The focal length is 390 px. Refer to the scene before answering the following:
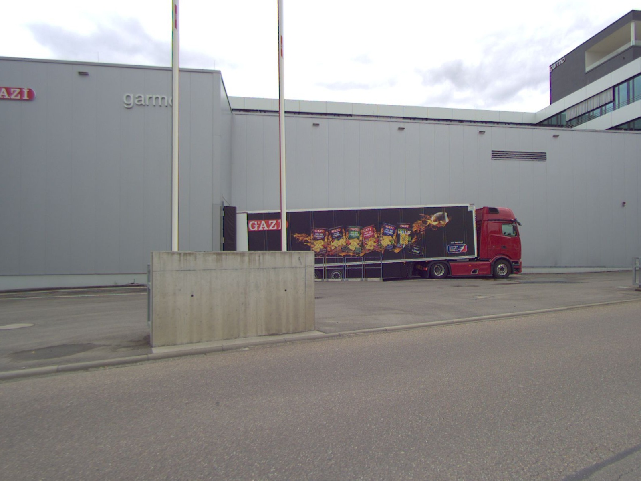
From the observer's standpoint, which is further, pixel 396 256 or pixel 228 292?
pixel 396 256

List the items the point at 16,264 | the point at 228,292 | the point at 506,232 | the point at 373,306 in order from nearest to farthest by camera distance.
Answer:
the point at 228,292
the point at 373,306
the point at 16,264
the point at 506,232

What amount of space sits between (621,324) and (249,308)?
23.8ft

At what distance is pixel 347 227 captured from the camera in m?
20.6

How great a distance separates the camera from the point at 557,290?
1302cm

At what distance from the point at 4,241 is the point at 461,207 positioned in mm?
21738

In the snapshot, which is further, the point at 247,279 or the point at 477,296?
the point at 477,296

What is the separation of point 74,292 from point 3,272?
6035 millimetres

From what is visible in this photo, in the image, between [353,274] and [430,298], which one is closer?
[430,298]

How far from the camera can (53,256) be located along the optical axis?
17.4 metres

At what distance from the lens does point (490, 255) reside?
21672 mm

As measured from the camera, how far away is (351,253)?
20.6 m

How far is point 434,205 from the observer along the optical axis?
69.8 feet

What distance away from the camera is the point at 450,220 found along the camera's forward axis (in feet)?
70.1

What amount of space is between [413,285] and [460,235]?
719cm

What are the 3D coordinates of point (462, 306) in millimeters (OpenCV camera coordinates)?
(3402, 1521, 9301)

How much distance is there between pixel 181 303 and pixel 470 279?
15766 millimetres

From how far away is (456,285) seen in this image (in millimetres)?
15478

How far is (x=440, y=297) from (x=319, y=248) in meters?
9.68

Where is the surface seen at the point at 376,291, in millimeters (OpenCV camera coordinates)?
(1892, 1651, 13198)

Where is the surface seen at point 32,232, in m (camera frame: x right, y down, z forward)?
(-12.37, -0.32, 17.37)

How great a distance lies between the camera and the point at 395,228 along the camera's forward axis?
2092cm

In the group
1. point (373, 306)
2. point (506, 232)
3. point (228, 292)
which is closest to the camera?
point (228, 292)
